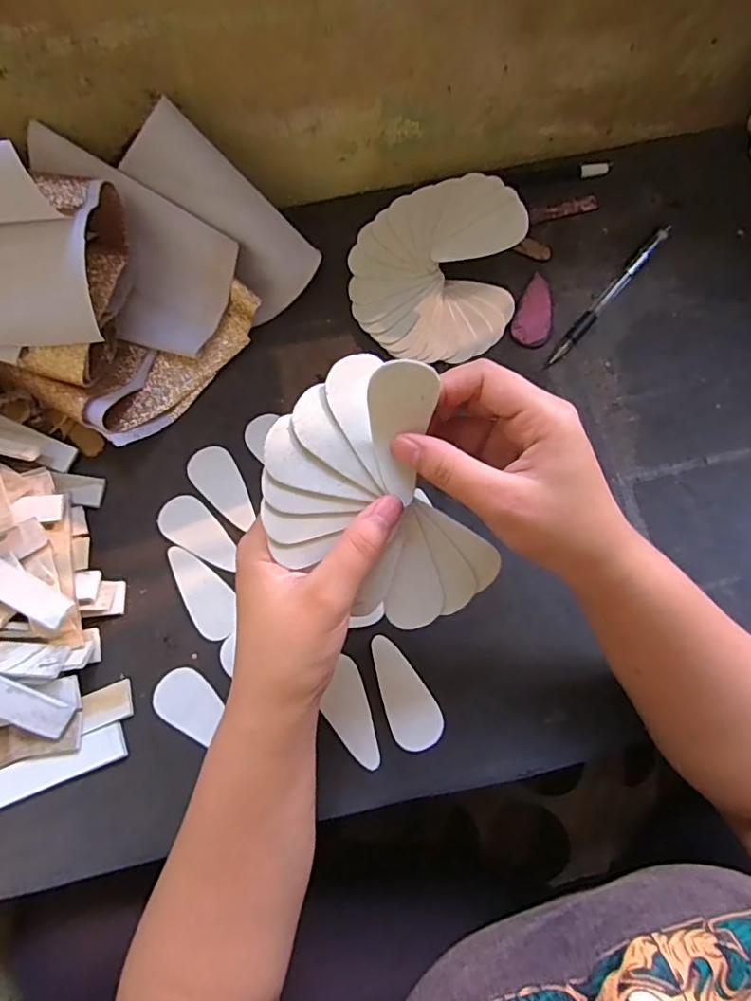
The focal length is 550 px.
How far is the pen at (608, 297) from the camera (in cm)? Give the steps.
Edge pixels: (669, 225), (546, 366)
True size across the line of sight: about 14.6 cm
Apparent size = sqrt((669 - 546)^2 + (366 - 225)^2) = 187 px
Depth = focal length * true size / apparent size = 550 * 14.6 / 187 = 42.9 cm
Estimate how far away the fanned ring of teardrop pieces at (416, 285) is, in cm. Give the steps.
Edge pixels: (453, 177), (453, 365)
True size across the line of sight: about 13.9 cm
Apparent size = 365 - 177 = 188 px
Depth = focal length * true size / apparent size = 550 * 13.9 / 188 = 40.7 cm
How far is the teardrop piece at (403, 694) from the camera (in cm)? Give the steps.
Edge pixels: (380, 635), (419, 752)
True size across the line of sight: about 7.8 cm
Apparent size = sqrt((419 - 380)^2 + (752 - 635)^2) = 123 px
Depth = focal length * true size / apparent size = 550 * 7.8 / 123 = 34.9 cm
